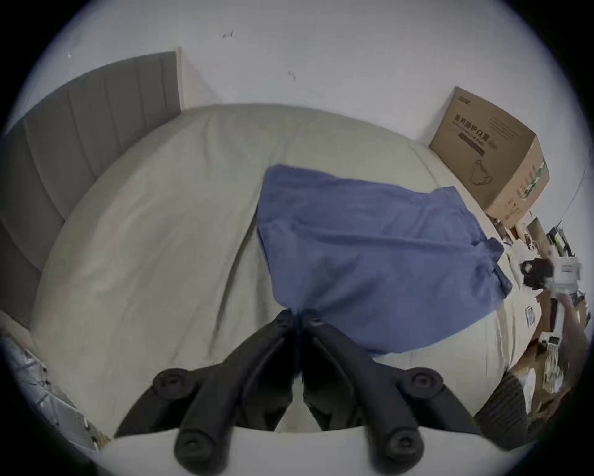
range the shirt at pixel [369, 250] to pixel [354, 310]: 0.096 m
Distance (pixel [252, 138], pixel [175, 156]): 0.208 m
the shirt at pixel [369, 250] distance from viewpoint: 0.237 m
